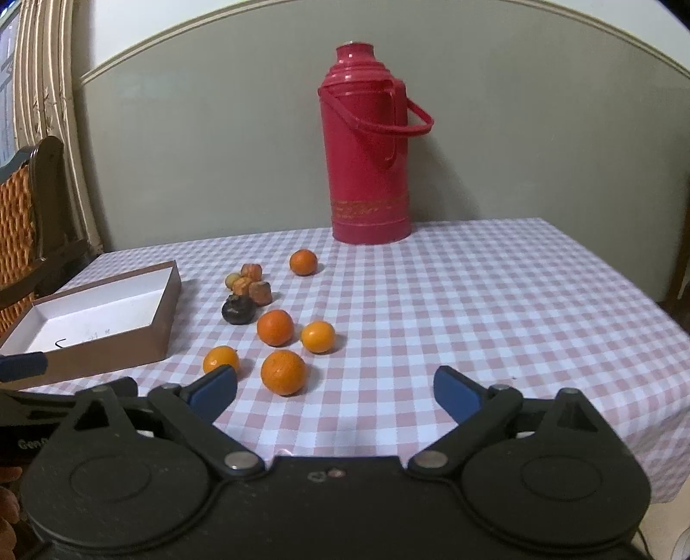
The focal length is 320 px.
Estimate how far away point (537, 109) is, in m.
0.52
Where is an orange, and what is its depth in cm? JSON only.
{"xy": [283, 370], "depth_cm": 25.1}
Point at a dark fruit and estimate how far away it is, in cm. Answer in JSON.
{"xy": [238, 309], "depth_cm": 36.5}
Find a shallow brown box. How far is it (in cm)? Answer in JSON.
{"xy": [113, 323], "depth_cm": 39.5}
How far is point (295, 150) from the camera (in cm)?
63.9
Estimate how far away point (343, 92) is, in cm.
44.9
